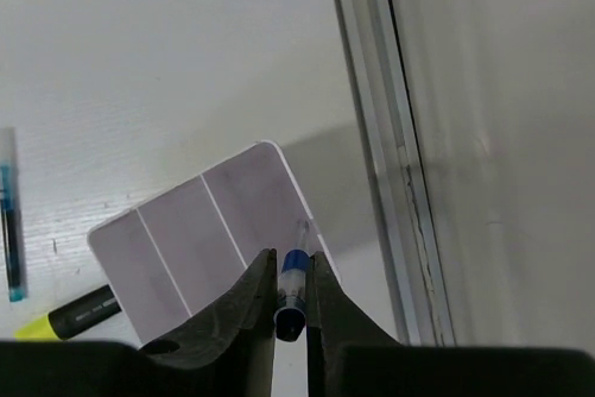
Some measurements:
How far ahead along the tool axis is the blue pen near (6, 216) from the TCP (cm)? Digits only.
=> 15.0
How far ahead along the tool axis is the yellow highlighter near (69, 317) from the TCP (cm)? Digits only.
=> 8.5
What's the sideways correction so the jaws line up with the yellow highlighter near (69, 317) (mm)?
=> 189 to the left
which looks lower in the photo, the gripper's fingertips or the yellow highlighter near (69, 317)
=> The yellow highlighter near (69, 317).
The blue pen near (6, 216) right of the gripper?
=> No.
